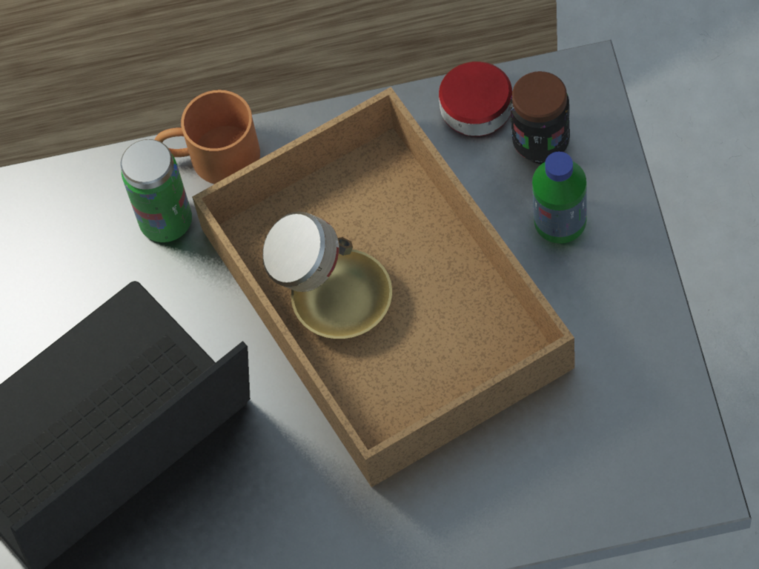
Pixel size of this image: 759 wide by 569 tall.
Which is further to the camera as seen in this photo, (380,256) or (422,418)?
(380,256)

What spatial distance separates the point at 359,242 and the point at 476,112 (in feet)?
0.67

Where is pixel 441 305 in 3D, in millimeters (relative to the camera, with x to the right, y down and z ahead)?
(69, 24, 2589)

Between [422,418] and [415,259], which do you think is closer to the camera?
[422,418]

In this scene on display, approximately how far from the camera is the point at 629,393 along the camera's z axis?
252.4cm

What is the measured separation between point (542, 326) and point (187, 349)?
39.3cm

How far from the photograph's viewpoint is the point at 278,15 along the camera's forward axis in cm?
317.7

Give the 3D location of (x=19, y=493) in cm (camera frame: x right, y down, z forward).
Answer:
(-38.9, 22.6, 251.2)

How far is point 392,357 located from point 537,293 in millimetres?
181

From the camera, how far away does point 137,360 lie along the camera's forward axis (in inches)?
101.41

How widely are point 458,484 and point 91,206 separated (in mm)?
554

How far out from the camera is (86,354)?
2.59m

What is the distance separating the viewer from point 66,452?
2.53m

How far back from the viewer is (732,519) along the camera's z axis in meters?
2.45

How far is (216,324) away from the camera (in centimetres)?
260.3

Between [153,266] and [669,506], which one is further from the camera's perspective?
[153,266]

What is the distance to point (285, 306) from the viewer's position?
8.543 feet
